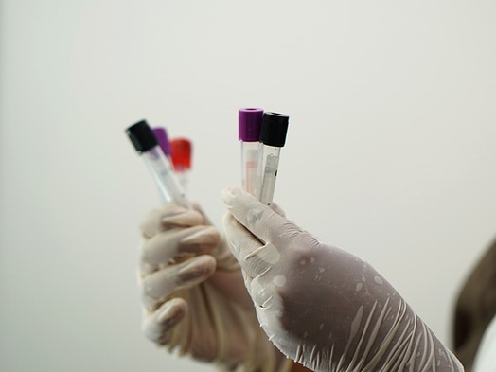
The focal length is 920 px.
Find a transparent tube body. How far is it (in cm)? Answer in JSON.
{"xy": [165, 177], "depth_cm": 62.2}
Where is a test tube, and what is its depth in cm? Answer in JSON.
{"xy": [271, 152], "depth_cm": 54.2}
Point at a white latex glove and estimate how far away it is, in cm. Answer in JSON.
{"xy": [204, 302], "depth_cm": 71.9}
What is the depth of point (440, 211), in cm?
88.5
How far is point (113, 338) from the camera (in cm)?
83.0
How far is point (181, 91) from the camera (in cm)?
79.6
